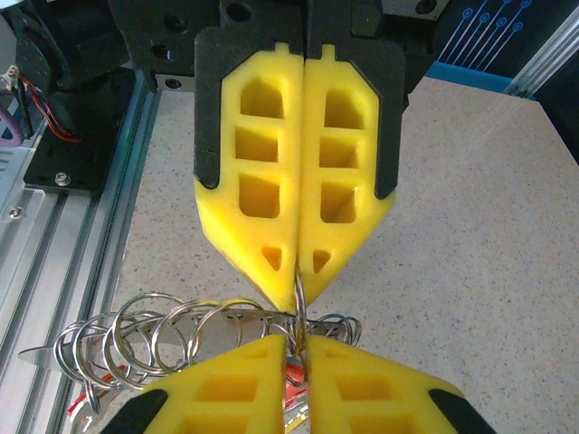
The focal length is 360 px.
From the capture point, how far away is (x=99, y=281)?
31.8 centimetres

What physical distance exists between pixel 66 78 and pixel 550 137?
0.760 m

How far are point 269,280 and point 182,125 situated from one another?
1.311 feet

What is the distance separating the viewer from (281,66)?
8.7 cm

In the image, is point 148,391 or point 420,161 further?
point 420,161

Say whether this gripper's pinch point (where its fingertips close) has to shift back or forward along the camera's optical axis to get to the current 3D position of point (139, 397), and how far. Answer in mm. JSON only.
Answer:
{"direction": "back", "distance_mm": 32}

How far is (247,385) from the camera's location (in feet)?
0.228

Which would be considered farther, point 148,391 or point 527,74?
point 527,74

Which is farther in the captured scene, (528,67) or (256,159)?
(528,67)

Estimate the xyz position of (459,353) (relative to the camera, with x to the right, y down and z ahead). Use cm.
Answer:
(17.6, 13.9, 36.8)

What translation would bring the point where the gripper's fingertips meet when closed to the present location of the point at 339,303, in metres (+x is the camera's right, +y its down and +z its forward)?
(0.049, 0.051, 0.272)

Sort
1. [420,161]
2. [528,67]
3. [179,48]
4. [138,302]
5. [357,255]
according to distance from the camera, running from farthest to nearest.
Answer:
[528,67] > [420,161] > [357,255] > [138,302] > [179,48]

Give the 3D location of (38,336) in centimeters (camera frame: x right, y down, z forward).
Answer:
(-20.3, 9.3, 28.2)

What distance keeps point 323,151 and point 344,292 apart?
29.9 cm

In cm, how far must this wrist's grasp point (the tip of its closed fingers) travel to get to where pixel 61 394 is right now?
26.5

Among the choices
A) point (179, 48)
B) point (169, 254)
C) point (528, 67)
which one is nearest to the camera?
point (179, 48)

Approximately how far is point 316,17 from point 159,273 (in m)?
0.296

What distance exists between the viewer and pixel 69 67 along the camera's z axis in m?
0.290

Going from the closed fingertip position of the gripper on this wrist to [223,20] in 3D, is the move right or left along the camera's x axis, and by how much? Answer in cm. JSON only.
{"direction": "left", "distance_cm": 1.9}

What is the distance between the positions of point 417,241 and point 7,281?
1.377 ft

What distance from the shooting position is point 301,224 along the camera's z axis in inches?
3.49

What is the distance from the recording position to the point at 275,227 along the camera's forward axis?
0.284 feet

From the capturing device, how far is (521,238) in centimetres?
48.6

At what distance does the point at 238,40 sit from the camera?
0.086 m

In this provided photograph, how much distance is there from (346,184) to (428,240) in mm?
385

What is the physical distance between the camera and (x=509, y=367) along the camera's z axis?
374 millimetres

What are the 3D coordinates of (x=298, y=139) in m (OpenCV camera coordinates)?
(0.002, -0.020, 0.087)
